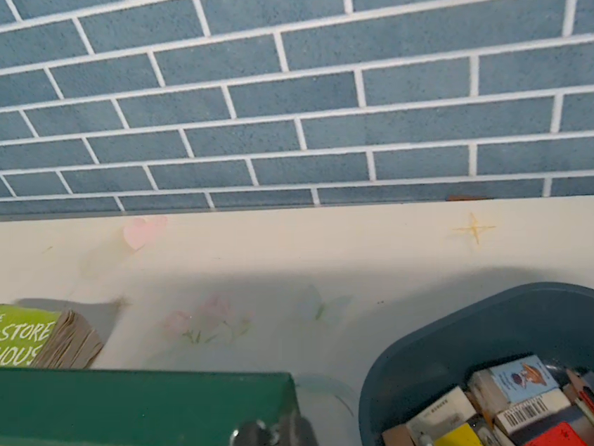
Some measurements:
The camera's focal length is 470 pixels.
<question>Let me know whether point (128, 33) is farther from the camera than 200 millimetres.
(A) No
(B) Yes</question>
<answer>(B) Yes</answer>
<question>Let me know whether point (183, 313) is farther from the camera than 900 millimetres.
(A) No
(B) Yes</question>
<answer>(A) No</answer>
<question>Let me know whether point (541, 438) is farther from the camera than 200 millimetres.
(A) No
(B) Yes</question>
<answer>(B) Yes</answer>
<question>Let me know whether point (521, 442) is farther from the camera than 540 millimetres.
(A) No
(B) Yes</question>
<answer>(A) No</answer>
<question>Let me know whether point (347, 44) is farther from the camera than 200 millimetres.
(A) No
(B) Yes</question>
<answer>(B) Yes</answer>
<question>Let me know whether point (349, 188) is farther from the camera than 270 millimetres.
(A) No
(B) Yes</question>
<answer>(B) Yes</answer>
